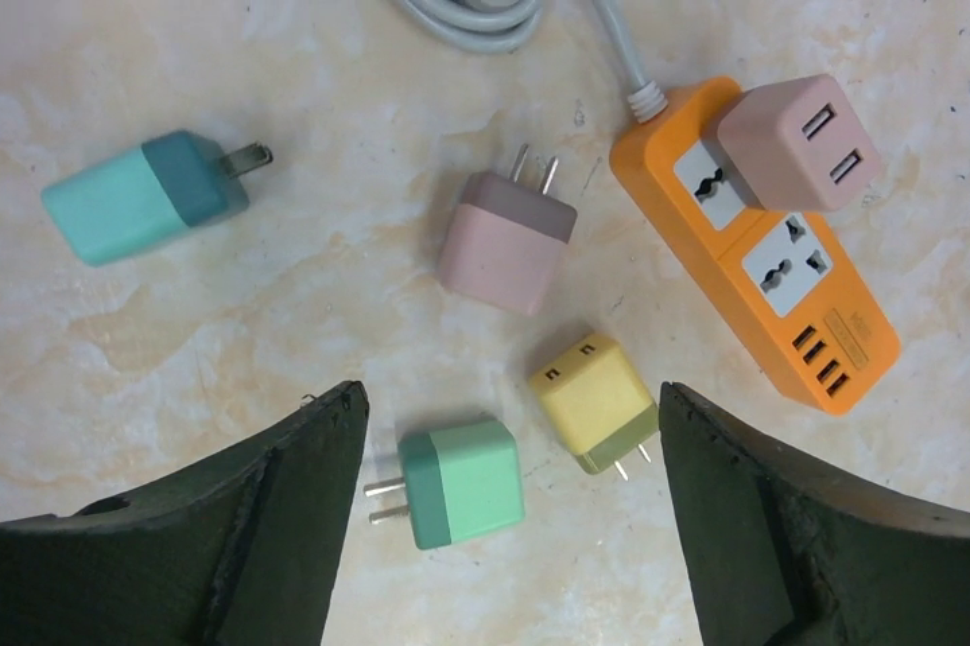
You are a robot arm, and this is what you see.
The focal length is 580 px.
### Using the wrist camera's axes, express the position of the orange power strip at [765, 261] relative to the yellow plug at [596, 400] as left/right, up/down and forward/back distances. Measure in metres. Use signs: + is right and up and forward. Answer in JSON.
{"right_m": 0.07, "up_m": 0.06, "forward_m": 0.00}

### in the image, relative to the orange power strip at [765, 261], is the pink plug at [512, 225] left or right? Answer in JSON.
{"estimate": "left"}

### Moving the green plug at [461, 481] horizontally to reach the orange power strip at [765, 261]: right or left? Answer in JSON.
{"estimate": "right"}

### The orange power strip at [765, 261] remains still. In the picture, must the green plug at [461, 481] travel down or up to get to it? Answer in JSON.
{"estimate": "up"}

